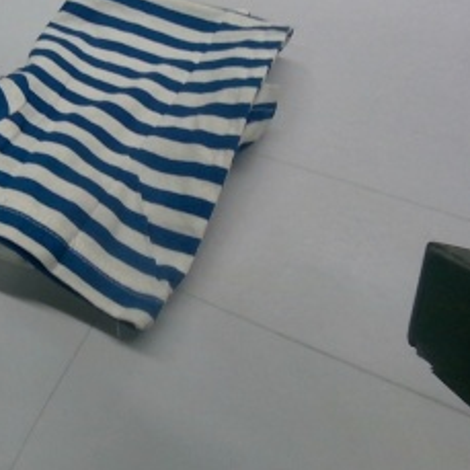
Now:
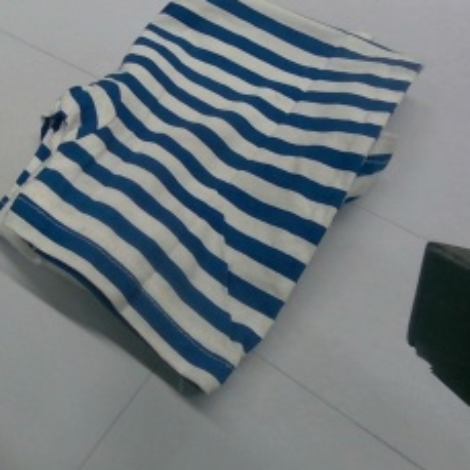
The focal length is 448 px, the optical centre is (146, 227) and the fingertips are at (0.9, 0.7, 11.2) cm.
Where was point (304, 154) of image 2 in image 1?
[201, 112]
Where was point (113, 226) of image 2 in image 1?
[35, 195]
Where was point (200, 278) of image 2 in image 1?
[123, 232]
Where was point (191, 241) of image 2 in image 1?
[111, 201]
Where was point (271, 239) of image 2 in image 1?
[182, 187]
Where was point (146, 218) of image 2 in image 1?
[66, 185]
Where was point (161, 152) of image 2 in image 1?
[73, 129]
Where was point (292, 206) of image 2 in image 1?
[196, 157]
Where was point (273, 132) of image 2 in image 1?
[174, 100]
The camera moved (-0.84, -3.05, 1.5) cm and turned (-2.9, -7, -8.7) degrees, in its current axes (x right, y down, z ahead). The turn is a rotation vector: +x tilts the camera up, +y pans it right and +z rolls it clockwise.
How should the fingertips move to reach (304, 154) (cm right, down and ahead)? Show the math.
Match in image 1: (201, 112)
Lens distortion: small
With the camera's turn undone = (201, 112) rotated by (2.9, 7, 8.7) degrees = (278, 99)
Shift in y = 99 − 154 = -55 px
Pixels from centre = 99 − 227 = -128 px
Depth = (focal length × move down − pixels from centre × move ahead) ÷ shift = (448 × (-3.05) − (-128) × 1.5) ÷ (-55) = (-1366.4 − (-192)) ÷ (-55) = -1174.4 ÷ (-55) = 21.4 cm
Right of the camera = (x − centre x) × depth ÷ focal length = (304 − 146) × 21.4 ÷ 448 = 7.5 cm
Down from the camera = (y − centre y) × depth ÷ focal length = (154 − 227) × 21.4 ÷ 448 = -3.5 cm
From the fingertips = (right, down, depth) − fingertips = (7.5, -3.5, 21.4) − (0.9, 0.7, 11.2) = (6.6, -4.2, 10.2) cm
Between the fingers? no
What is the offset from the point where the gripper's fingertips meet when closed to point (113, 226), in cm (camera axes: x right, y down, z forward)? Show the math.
Match in image 1: (35, 195)
Lens distortion: small
With the camera's turn undone = (35, 195) rotated by (2.9, 7, 8.7) degrees = (99, 161)
Shift in y = 161 − 226 = -65 px
Pixels from centre = 161 − 227 = -66 px
Depth = (focal length × move down − pixels from centre × move ahead) ÷ shift = (448 × (-3.05) − (-66) × 1.5) ÷ (-65) = (-1366.4 − (-99)) ÷ (-65) = -1267.4 ÷ (-65) = 19.5 cm
Right of the camera = (x − centre x) × depth ÷ focal length = (113 − 146) × 19.5 ÷ 448 = -1.4 cm
Down from the camera = (y − centre y) × depth ÷ focal length = (226 − 227) × 19.5 ÷ 448 = 0.0 cm
From the fingertips = (right, down, depth) − fingertips = (-1.4, 0.0, 19.5) − (0.9, 0.7, 11.2) = (-2.3, -0.7, 8.3) cm
Between the fingers? no
